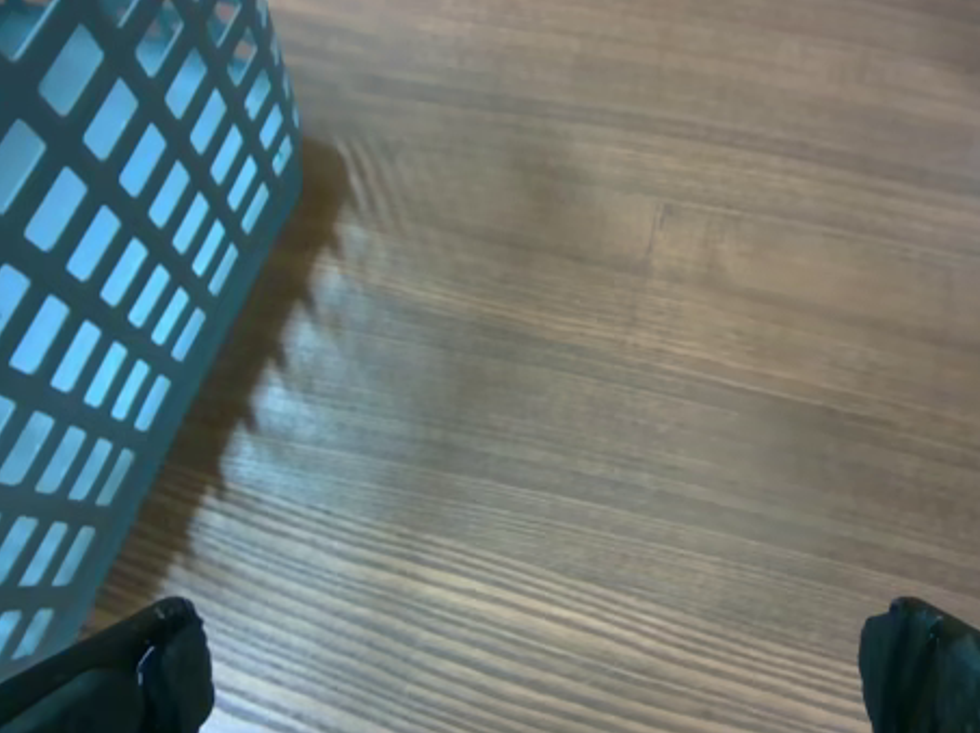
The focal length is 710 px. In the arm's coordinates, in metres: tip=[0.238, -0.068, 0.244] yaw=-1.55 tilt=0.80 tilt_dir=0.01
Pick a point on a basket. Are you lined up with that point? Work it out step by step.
Basket: pixel (50, 282)
Where the gripper would land, going straight down: (537, 638)
Error right in the picture: about -0.164 m
Error up in the picture: about 0.108 m
Picture right, in the arm's axes = (cos(yaw), sin(yaw)) = (cos(-1.55), sin(-1.55)) = (0.021, -1.000)
Picture up, in the arm's axes = (-sin(yaw), cos(yaw)) = (1.000, 0.021)
Move = error right * picture right + error up * picture up = -0.164 * (0.021, -1.000) + 0.108 * (1.000, 0.021) = (0.105, 0.166) m
Goal = tip + move = (0.238, -0.068) + (0.105, 0.166) = (0.343, 0.098) m
Distance to move = sqrt(0.105^2 + 0.166^2) = 0.196 m
Lined up (within 0.02 m)? 0.196 >= 0.02, so no
